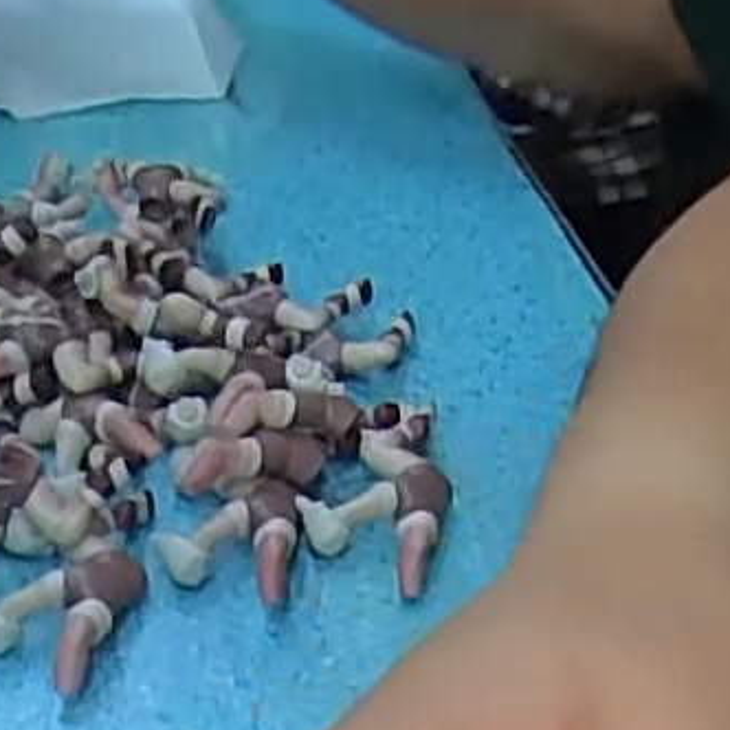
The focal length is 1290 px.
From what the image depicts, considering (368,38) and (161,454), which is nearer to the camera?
(161,454)

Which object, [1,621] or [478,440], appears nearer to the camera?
[1,621]

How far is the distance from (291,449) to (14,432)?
0.07 metres

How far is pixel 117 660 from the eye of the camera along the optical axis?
27.9 centimetres

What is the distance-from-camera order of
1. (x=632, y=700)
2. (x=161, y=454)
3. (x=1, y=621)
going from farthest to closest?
(x=161, y=454)
(x=1, y=621)
(x=632, y=700)

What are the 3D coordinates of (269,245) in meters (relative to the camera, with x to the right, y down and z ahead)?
(-0.029, -0.036, 0.405)

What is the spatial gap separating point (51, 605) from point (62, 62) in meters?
0.30

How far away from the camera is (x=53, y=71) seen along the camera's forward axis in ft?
1.67

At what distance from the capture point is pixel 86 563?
0.29 m

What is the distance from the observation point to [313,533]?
300 millimetres

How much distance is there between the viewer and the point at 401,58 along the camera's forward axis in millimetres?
467

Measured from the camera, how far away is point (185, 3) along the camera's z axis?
52.4 centimetres

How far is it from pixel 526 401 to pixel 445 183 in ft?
0.36

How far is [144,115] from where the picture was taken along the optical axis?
466 millimetres

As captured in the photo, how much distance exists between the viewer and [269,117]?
455 millimetres

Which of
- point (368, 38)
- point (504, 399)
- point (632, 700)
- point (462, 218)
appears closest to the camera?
point (632, 700)

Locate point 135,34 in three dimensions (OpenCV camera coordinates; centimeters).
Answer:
(-9.1, -13.0, 52.9)

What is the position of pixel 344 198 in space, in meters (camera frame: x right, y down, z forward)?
(-0.007, -0.053, 0.426)

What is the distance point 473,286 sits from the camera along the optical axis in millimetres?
395

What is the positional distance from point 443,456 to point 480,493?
0.01 m

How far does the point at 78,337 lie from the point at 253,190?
0.374ft

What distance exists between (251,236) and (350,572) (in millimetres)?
142

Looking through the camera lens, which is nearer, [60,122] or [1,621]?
[1,621]
